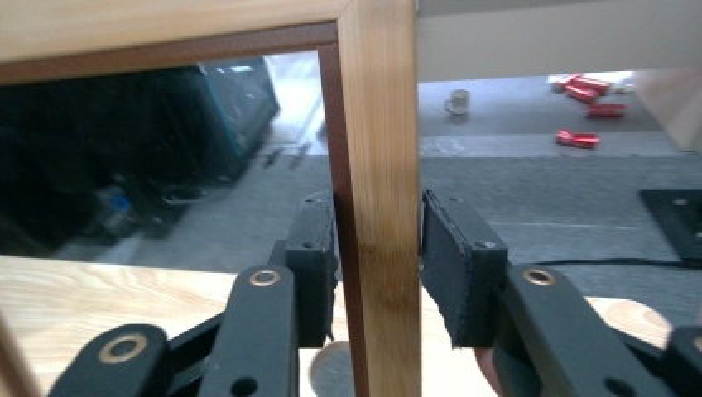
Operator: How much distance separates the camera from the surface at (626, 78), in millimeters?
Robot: 1747
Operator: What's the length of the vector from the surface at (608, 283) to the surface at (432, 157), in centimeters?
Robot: 79.2
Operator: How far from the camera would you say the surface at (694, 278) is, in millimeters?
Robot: 973
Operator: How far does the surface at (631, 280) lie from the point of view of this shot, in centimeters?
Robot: 100.0
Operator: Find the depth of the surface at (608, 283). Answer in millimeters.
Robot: 1004
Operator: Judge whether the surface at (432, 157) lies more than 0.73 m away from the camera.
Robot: yep
